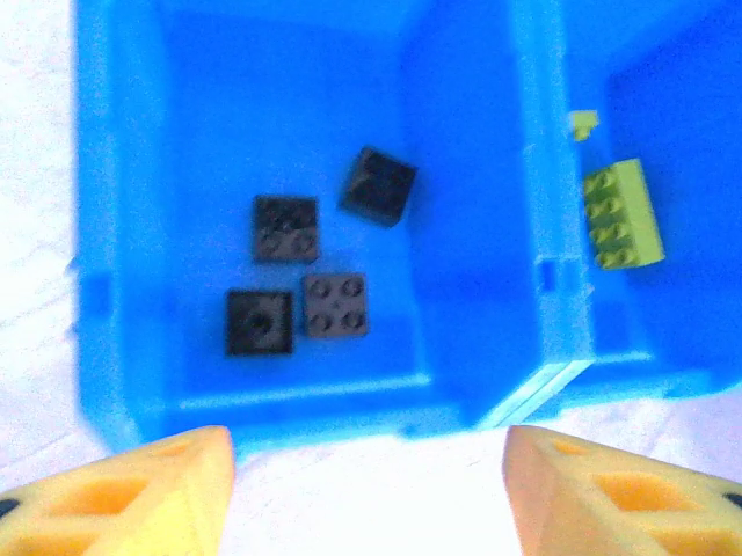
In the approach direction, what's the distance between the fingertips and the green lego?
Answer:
0.195 m.
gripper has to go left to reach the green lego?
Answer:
No.
